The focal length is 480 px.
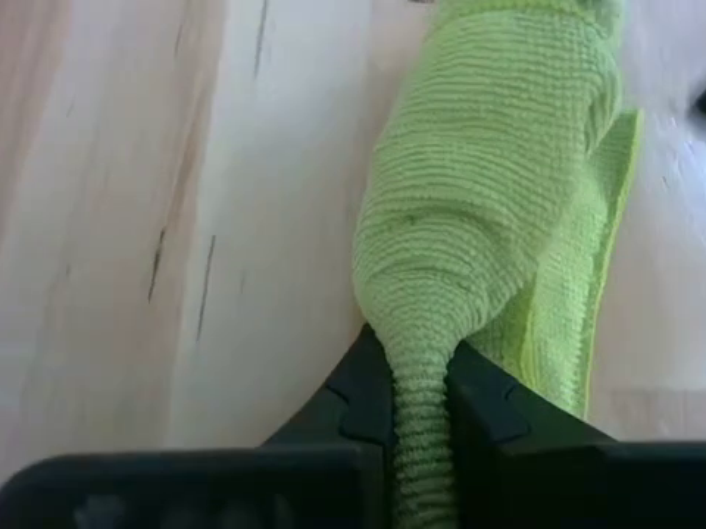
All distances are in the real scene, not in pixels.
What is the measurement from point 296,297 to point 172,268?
0.030 meters

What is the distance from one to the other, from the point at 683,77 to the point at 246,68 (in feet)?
0.450

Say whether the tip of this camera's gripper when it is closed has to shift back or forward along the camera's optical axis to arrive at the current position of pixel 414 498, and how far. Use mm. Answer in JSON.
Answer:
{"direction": "back", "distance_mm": 31}

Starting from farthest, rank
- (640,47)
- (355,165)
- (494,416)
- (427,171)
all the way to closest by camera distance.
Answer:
(640,47) → (355,165) → (427,171) → (494,416)

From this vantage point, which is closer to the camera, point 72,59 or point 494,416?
point 494,416

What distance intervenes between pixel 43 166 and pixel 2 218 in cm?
1.5

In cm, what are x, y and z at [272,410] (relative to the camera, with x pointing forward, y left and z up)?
(10.7, 1.8, -3.3)

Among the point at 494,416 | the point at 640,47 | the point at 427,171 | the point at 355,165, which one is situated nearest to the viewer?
the point at 494,416

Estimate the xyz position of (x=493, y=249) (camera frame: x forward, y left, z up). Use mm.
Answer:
(105, -31, 3)

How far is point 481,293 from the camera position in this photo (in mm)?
101

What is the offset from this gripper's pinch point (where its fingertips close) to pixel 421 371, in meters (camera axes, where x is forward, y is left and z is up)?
(-0.021, 0.002, -0.001)

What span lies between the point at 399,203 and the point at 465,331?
0.032 metres

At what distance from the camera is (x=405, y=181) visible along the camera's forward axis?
0.108 m

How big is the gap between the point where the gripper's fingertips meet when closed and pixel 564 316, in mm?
43

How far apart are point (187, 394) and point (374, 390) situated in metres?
0.054

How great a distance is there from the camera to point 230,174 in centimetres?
12.2

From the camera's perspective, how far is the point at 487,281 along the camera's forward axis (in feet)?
0.336

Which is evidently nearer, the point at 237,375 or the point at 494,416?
the point at 494,416

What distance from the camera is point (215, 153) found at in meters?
0.123

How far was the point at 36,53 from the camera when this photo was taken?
0.412 feet

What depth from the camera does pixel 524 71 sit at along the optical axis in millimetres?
110

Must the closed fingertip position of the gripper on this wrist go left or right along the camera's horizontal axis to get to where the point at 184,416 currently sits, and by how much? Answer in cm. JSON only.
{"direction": "left", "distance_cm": 5.1}

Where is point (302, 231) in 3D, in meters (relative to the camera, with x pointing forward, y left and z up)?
(0.120, 0.013, 0.008)

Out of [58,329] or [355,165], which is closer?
[58,329]

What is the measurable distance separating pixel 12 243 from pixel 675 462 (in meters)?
0.130

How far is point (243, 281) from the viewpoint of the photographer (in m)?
0.115

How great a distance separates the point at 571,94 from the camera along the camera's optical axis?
108 mm
